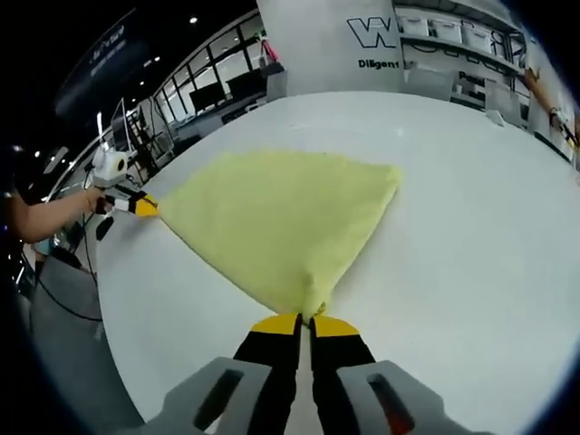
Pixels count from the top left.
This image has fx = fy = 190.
<question>depth of the spot at [172, 232]
(in inches) Tell me briefly.</question>
<answer>About 9.8 inches.</answer>
<question>The spot at [458, 217] and the spot at [459, 254]: which of them is farther from the lens? Answer in a sentence.</question>
<answer>The spot at [458, 217] is further.</answer>
<question>Which is closer to where the photo was taken from, the spot at [311, 275] or the spot at [265, 179]? Answer in a sentence.</question>
<answer>The spot at [311, 275] sits closer.</answer>
<question>How far away does the spot at [296, 70] sit from the point where this was shot? (in inches) Tell me briefly.</question>
<answer>Depth: 75.2 inches.</answer>
<question>Please report the distance between the lens and the spot at [285, 85]. (in inches) Tell me briefly.</question>
<answer>Approximately 65.4 inches.</answer>
